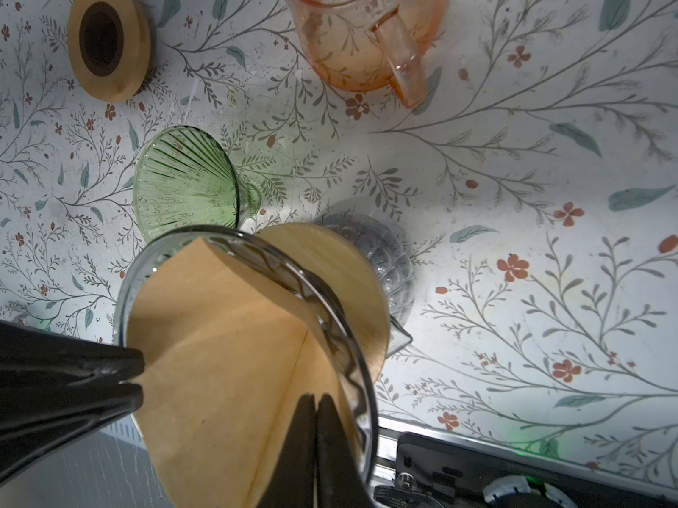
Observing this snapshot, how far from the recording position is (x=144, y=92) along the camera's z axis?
27.8 centimetres

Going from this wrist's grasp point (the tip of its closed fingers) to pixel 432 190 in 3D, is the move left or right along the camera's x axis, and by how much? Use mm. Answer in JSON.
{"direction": "right", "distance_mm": 79}

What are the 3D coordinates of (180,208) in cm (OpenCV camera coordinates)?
(-13.4, -3.6, 22.9)

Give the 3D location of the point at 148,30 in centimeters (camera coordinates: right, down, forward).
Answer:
(-17.8, -19.6, 24.8)

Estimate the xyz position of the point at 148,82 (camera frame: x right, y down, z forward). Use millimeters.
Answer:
(-197, -166, 275)

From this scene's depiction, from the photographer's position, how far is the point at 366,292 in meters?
0.138

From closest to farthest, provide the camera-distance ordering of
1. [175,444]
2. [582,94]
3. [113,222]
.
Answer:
[175,444] → [582,94] → [113,222]

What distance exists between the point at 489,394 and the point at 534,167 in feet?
0.534

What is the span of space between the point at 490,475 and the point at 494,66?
0.931ft

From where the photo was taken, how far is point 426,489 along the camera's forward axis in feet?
0.833

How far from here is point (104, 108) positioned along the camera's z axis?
0.970 ft

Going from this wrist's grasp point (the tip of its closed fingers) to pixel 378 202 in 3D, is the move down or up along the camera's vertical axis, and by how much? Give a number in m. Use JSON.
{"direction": "up", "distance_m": 0.088}

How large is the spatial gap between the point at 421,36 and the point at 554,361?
240 millimetres

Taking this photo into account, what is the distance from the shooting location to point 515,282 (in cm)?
21.9

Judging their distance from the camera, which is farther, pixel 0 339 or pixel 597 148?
pixel 597 148

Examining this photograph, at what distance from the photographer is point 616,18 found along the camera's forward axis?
0.596 ft

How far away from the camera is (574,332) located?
0.706 feet

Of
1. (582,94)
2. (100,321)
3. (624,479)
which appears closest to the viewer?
(582,94)

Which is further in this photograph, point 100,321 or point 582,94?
point 100,321

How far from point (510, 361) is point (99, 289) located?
0.455 metres

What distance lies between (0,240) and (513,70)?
2.177 ft

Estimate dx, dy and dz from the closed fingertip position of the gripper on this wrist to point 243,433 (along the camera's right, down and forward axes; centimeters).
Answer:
(-3.2, 2.4, 2.6)

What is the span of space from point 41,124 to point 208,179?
296 millimetres

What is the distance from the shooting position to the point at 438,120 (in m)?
0.214

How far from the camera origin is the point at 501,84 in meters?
0.201

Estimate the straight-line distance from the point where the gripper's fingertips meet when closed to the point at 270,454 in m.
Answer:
0.042

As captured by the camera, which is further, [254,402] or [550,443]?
[550,443]
